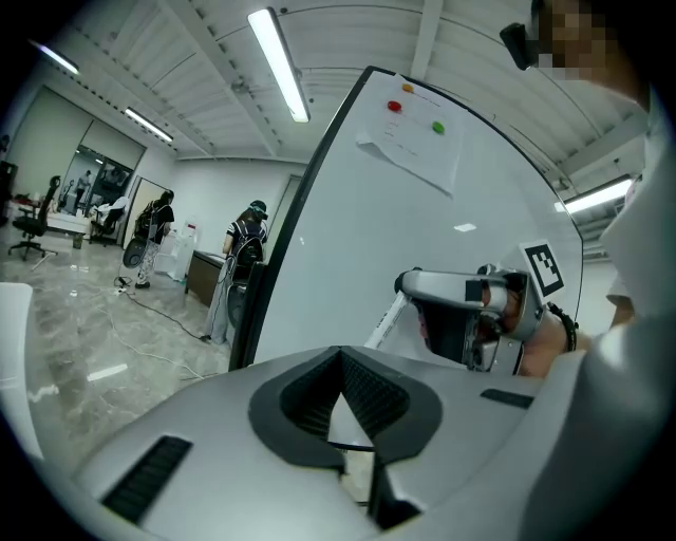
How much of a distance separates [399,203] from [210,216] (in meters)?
3.766

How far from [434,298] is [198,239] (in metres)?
3.987

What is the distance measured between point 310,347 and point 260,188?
10.713 ft

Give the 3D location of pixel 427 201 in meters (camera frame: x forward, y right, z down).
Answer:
(0.243, 0.153, -0.119)

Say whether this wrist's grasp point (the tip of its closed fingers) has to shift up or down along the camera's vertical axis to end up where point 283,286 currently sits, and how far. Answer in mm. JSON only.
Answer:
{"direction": "up", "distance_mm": 27}

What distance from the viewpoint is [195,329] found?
4.992 ft

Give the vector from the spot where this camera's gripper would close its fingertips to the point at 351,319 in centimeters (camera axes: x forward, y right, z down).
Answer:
(13.1, 1.1, 2.4)

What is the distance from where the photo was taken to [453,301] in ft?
0.421

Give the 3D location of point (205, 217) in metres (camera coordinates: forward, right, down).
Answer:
(2.656, -2.768, -1.104)

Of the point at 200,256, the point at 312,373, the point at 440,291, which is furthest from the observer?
the point at 200,256

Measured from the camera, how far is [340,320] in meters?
0.240

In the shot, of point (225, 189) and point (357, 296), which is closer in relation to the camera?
point (357, 296)

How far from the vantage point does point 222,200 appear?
2.654 meters

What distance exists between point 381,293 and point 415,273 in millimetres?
95

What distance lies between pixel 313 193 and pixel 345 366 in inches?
9.40

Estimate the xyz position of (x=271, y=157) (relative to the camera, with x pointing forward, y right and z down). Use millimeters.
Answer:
(2443, -1222, -2059)

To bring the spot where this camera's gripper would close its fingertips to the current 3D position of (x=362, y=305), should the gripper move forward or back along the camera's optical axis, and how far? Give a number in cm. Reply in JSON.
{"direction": "forward", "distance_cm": 13.1}

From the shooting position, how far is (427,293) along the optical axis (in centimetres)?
14.2

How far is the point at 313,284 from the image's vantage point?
0.787 feet

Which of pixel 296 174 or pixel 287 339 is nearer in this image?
pixel 287 339

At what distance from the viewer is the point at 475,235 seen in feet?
0.804

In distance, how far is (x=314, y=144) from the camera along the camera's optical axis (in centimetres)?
210.3

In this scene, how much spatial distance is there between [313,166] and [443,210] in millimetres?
238

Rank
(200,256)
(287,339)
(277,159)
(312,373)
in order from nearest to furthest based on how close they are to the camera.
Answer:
(312,373) < (287,339) < (200,256) < (277,159)

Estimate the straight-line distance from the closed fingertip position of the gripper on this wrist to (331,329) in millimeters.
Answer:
137

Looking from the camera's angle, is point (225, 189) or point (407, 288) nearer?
point (407, 288)

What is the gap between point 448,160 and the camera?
245 millimetres
